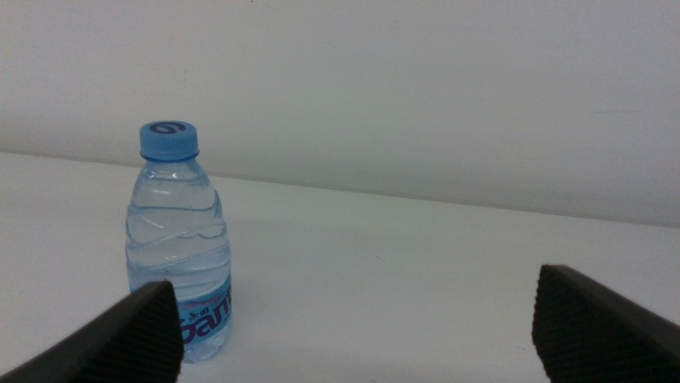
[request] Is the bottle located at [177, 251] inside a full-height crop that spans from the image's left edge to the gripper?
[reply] yes
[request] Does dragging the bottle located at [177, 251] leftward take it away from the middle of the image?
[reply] yes
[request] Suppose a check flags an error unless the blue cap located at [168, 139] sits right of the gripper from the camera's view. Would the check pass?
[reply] no
